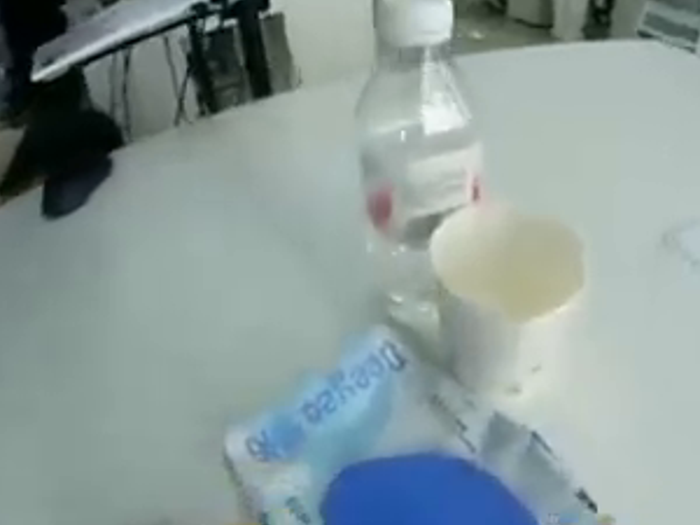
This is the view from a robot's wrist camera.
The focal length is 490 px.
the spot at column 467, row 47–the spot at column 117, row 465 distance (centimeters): 355.9
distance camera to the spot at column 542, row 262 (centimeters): 19.8
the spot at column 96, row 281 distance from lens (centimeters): 35.8
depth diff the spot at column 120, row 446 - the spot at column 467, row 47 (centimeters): -299.7
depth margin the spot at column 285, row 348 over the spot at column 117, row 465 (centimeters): 5.0
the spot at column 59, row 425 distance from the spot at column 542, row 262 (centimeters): 28.5
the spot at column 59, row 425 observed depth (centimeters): 25.4
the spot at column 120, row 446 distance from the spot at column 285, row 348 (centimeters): 11.3
